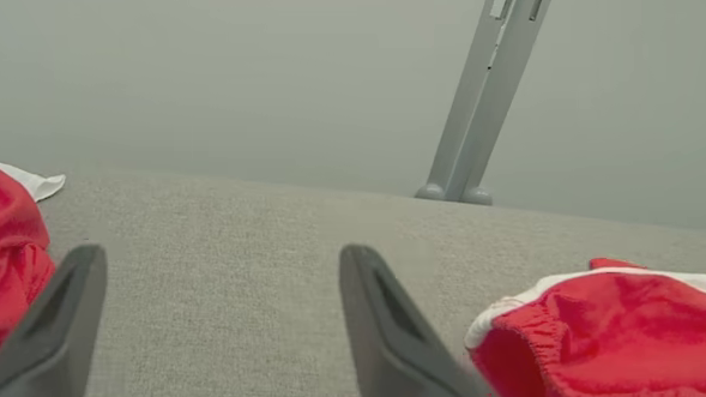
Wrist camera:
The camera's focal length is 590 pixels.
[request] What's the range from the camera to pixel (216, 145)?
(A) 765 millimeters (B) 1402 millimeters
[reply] (A)
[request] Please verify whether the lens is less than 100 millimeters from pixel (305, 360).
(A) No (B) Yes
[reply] (A)
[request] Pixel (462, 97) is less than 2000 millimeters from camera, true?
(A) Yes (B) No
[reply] (A)
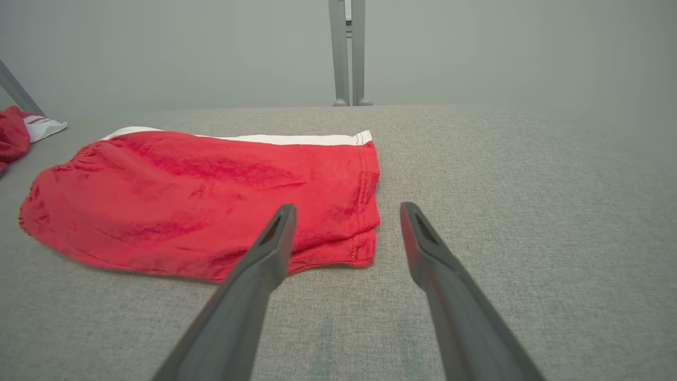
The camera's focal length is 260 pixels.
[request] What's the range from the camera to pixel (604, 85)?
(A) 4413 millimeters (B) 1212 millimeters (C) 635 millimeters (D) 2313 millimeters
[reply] (C)
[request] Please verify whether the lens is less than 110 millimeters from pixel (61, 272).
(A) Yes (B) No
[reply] (B)
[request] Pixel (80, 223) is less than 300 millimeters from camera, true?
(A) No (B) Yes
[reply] (B)
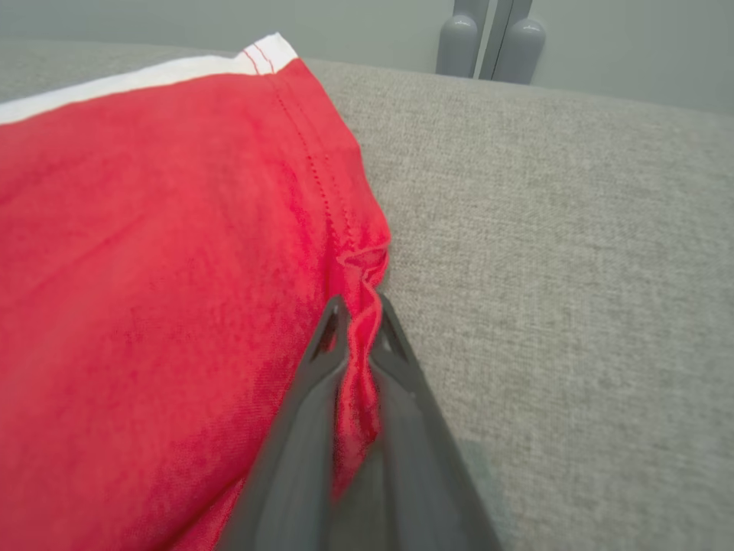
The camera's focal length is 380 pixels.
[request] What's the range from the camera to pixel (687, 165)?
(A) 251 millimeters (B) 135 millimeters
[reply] (B)
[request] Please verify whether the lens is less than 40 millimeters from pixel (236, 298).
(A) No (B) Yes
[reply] (A)
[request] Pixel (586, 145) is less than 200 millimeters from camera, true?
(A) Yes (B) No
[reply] (A)
